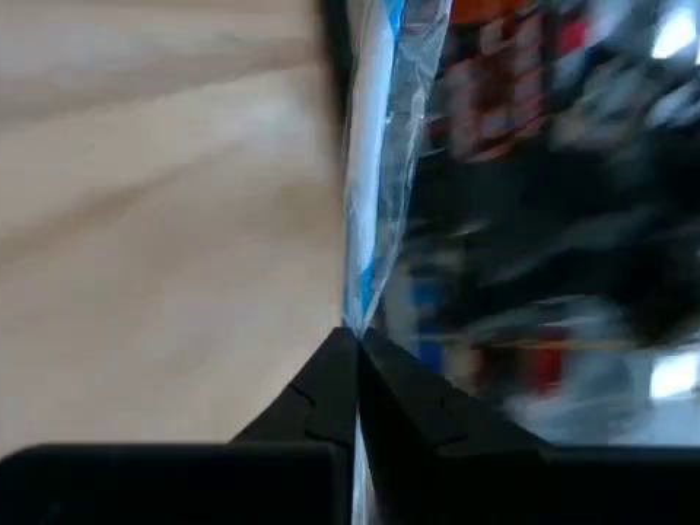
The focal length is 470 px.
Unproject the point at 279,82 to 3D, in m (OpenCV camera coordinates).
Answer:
(-0.060, -0.152, 0.392)

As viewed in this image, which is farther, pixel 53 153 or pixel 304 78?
pixel 304 78

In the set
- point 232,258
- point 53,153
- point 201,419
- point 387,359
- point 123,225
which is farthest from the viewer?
point 232,258

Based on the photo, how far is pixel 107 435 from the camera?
0.21 meters

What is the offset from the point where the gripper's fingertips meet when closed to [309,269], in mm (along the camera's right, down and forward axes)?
(-39, -13, 327)

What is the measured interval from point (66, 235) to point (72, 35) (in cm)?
9.1

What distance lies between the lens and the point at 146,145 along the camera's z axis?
0.24 metres

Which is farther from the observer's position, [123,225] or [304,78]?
[304,78]

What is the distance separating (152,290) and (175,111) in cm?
10.6

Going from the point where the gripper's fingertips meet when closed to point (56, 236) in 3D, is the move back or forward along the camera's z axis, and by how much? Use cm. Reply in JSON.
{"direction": "forward", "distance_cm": 7.9}

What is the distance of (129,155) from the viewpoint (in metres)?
0.23

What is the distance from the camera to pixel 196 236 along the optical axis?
0.28 meters

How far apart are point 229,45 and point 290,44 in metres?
0.11

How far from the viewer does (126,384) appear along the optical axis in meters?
0.22

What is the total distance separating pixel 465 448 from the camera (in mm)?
57

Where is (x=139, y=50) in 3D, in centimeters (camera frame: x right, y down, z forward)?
(-11.1, -11.2, 23.8)

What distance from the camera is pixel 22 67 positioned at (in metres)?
0.18

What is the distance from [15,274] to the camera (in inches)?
6.73

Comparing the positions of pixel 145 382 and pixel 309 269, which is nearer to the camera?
pixel 145 382

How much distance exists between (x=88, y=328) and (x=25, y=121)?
0.09m

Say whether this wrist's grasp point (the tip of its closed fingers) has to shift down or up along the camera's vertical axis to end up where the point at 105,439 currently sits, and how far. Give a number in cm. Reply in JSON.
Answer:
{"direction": "down", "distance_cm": 6.4}

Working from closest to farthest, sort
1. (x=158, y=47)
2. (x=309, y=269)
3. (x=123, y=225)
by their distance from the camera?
(x=123, y=225) < (x=158, y=47) < (x=309, y=269)

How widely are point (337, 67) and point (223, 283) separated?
0.33 meters

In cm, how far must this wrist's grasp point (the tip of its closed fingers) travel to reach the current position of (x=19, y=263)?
14.6

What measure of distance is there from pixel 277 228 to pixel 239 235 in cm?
5.9

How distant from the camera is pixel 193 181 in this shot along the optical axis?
0.910 ft

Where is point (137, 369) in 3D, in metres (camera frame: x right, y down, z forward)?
(-0.108, 0.055, 0.230)
